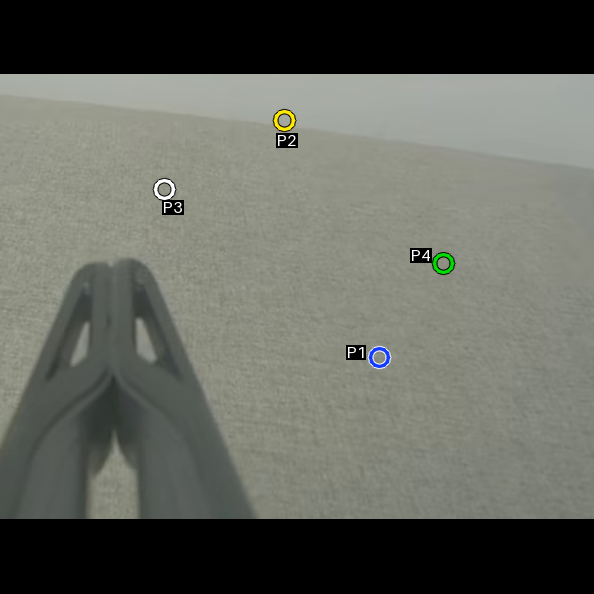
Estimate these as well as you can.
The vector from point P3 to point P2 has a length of 365 millimeters.
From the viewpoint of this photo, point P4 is 365 millimeters away.
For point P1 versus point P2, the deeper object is point P2.
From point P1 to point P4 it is 95 millimeters.
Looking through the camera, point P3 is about 363 millimeters away.
